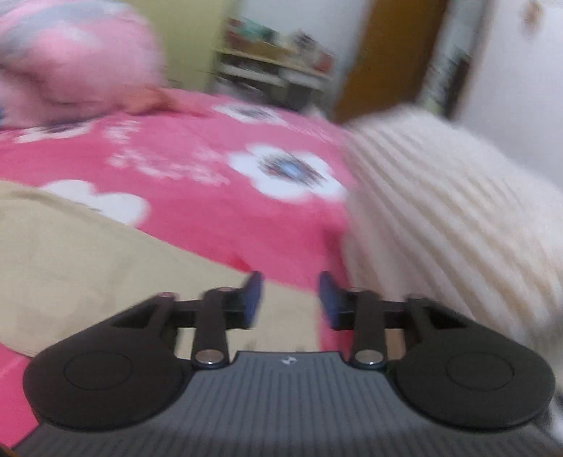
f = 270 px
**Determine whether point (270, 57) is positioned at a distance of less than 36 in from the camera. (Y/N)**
N

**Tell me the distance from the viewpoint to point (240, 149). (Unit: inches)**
around 20.7 in

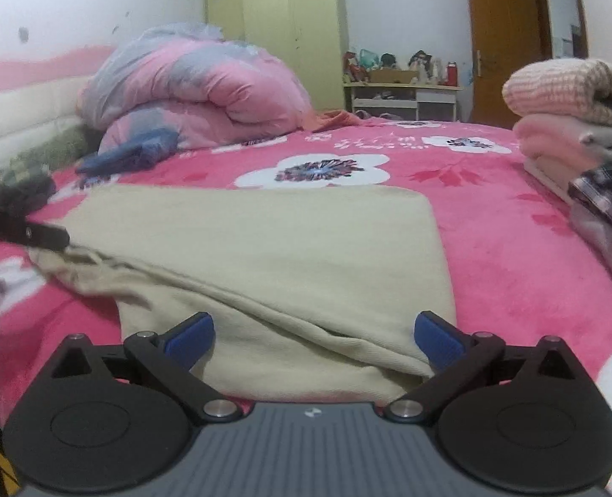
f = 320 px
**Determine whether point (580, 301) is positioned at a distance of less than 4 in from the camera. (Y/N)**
N

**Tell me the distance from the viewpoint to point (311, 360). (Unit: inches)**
around 5.4 in

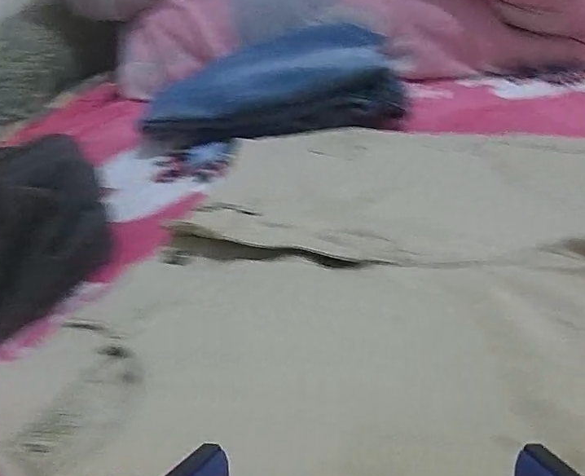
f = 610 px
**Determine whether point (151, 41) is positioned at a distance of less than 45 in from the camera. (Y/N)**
Y

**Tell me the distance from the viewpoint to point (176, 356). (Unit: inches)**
around 11.4 in

